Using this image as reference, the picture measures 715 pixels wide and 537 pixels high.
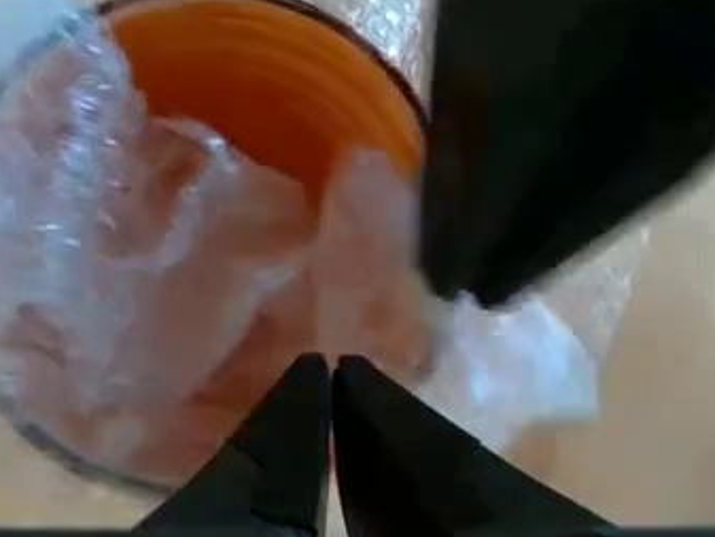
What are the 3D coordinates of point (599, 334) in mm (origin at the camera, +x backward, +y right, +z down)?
(-217, 72, 20)

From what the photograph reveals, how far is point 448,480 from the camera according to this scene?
67 millimetres

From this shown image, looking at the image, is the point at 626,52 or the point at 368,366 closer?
the point at 626,52

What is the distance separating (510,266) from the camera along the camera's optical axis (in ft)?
0.29

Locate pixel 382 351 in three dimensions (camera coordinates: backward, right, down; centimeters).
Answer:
(-13.2, 0.4, 1.6)

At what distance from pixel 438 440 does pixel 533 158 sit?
32 mm

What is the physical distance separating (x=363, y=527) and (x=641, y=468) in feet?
0.53

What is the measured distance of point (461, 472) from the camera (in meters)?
0.07

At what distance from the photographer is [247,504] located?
0.06 m

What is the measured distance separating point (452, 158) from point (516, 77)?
0.049ft

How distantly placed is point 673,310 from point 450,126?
0.17 meters

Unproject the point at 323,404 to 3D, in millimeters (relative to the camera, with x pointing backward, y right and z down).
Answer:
(-86, -4, 17)

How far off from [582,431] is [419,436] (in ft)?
0.50

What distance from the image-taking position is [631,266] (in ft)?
0.73

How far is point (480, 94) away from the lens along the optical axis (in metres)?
0.07

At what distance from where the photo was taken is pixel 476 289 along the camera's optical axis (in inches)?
3.71

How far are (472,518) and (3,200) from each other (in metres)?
0.12

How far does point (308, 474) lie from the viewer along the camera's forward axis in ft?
0.22

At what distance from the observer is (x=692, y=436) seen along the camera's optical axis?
22.4cm
